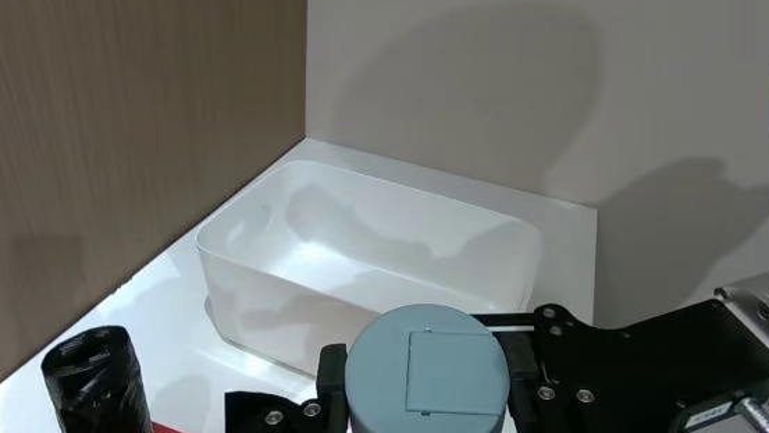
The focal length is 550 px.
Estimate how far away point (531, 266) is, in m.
0.547
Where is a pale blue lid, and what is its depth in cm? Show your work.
Location: (426, 372)
Endpoints: (346, 394), (507, 383)
Span in pixels = sqrt((507 - 346)^2 + (394 - 383)^2) = 161 px
True span: about 4.9 cm
Depth = focal length * true span / span in pixels = 550 * 4.9 / 161 = 16.7 cm
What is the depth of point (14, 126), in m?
0.435
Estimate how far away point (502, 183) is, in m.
0.867
